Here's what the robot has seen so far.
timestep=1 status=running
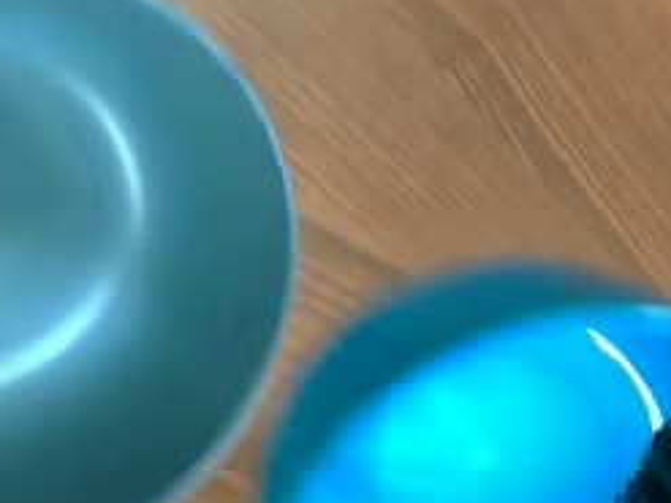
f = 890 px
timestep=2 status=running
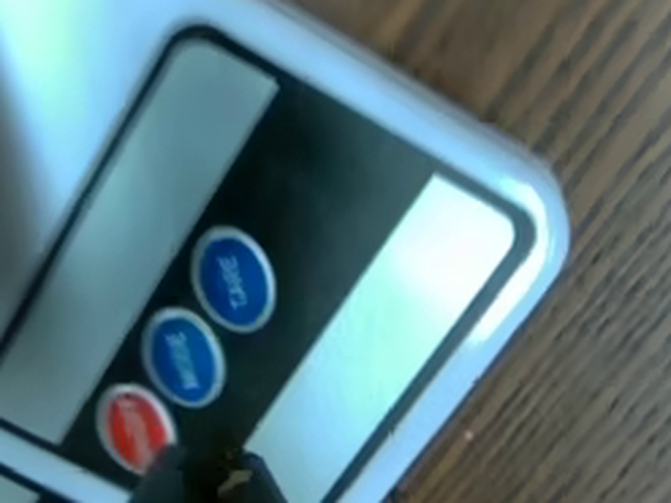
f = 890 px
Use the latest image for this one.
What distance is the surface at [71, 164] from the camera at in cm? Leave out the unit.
11.6
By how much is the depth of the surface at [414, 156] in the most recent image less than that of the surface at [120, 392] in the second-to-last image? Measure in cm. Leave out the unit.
16.5
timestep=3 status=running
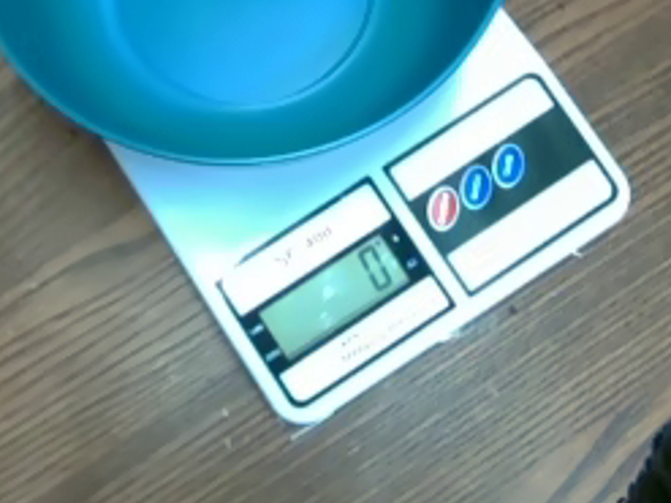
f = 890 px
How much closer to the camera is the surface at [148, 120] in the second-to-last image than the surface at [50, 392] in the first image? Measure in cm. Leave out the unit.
17.1
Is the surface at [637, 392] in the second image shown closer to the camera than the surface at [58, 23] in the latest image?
yes
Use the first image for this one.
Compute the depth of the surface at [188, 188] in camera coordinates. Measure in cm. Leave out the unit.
27.3
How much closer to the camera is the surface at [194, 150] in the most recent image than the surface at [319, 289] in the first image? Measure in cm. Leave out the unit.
12.7
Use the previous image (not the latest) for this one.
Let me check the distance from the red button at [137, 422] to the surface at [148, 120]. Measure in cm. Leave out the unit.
4.6
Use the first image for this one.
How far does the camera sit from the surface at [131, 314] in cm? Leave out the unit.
29.2
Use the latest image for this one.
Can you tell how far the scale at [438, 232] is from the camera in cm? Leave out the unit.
32.6
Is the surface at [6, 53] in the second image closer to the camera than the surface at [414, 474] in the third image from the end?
yes
